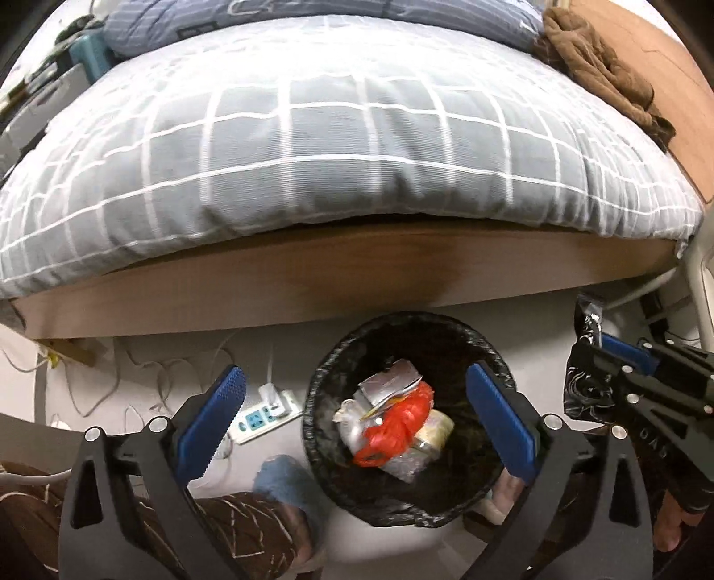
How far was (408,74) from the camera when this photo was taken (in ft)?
0.486

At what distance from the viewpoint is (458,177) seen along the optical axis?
0.149 metres

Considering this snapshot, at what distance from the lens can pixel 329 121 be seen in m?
0.132

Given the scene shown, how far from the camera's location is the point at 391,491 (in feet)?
0.992

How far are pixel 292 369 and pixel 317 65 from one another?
21.07 inches

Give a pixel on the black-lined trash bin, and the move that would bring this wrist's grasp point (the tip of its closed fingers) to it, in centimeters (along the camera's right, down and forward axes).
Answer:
(321,384), offset (-3.9, 7.5, 18.6)

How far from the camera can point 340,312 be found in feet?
1.117

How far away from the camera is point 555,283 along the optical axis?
0.363 meters

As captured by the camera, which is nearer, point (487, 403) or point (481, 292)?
point (487, 403)

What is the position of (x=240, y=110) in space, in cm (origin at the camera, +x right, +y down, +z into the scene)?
(-6.9, -11.0, 12.8)

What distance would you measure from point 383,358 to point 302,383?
0.720ft

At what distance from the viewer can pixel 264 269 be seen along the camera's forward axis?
9.02 inches

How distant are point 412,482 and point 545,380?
465 millimetres

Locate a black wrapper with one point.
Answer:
(585, 384)

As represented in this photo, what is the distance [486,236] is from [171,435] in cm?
26.0

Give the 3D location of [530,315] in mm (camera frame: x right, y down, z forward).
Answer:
(482, 62, 641)

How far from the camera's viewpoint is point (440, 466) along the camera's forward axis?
1.164 feet

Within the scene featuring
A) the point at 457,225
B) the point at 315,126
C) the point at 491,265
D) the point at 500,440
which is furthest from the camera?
the point at 491,265

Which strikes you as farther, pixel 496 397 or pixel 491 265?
pixel 491 265
